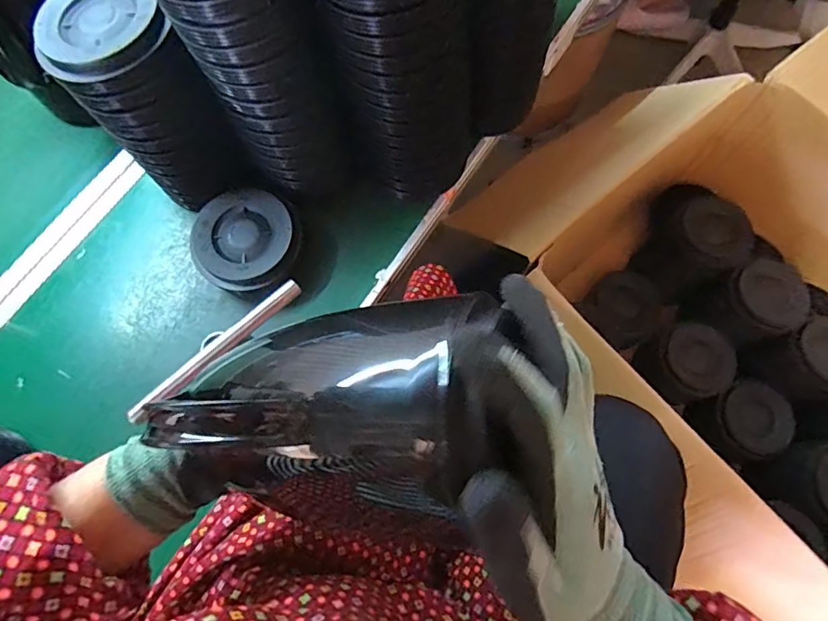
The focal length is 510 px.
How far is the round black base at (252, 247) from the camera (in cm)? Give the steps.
Edges: (189, 241), (301, 241)
Real size: about 12.6 cm
Size in pixels = 301 - 189 = 112 px
Distance = focal length * real size / size in pixels = 510 * 12.6 / 112 = 57.4 cm
